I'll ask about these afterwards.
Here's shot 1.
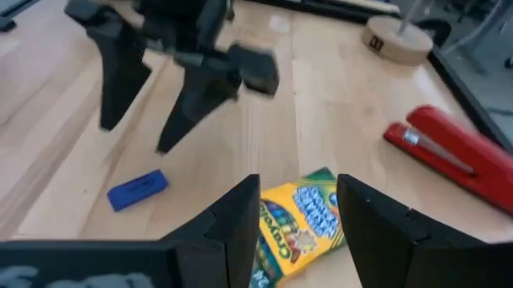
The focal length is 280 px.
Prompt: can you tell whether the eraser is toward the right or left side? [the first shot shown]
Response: left

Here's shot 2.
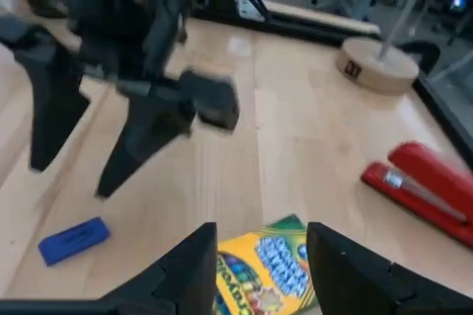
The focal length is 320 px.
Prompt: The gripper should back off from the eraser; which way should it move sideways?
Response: right

